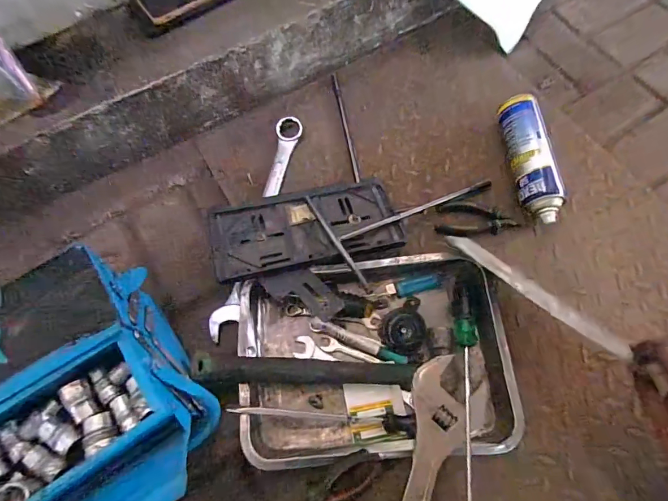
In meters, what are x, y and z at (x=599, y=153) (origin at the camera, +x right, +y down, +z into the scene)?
(0.466, -0.170, 0.687)

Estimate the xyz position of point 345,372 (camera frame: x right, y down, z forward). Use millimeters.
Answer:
(16, 174, 558)

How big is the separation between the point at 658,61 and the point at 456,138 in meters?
0.51

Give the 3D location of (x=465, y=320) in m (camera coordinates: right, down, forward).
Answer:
(0.181, 0.096, 0.538)

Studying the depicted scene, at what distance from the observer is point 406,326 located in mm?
555

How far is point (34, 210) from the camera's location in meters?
0.61

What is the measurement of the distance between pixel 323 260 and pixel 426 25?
1.758 ft

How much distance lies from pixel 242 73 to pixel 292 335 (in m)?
0.45

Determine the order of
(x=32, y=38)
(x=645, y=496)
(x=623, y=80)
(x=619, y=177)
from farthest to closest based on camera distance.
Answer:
1. (x=623, y=80)
2. (x=619, y=177)
3. (x=32, y=38)
4. (x=645, y=496)

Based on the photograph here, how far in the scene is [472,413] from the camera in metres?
0.48

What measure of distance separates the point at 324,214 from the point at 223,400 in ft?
0.98

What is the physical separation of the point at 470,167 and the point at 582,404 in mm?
395

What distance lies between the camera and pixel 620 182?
667mm

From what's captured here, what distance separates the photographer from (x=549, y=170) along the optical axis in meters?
0.61

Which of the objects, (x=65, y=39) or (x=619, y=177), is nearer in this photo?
(x=65, y=39)

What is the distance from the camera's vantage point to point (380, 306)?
58.6 centimetres

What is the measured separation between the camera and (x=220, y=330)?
58.0 cm

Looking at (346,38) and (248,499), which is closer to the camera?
(248,499)

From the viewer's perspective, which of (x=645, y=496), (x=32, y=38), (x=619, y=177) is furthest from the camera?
(x=619, y=177)

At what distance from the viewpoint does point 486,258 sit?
57.5cm

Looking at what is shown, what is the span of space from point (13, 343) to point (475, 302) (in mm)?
549

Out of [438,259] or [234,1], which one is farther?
[234,1]

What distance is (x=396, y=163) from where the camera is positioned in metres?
0.69
